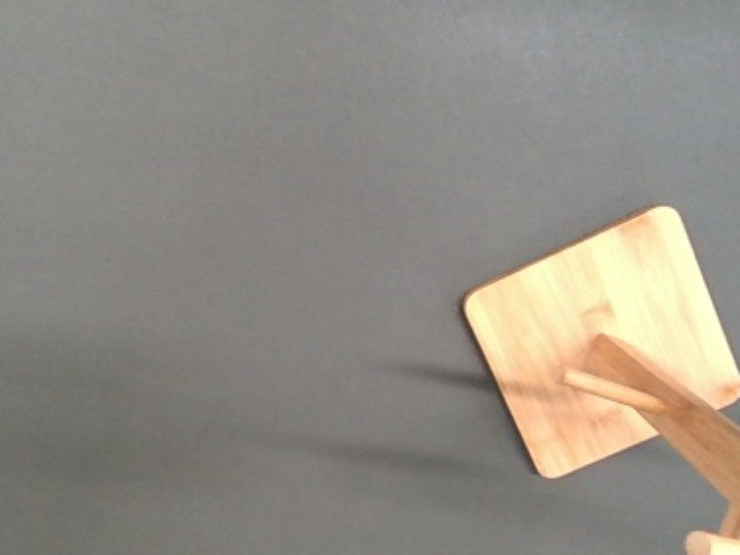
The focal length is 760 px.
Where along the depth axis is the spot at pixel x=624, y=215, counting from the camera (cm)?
56.4
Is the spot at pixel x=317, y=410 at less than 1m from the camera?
yes
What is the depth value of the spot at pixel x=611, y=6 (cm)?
54.1
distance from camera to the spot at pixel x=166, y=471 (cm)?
57.8
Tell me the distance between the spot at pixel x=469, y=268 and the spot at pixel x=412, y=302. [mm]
47
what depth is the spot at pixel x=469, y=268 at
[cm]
56.4
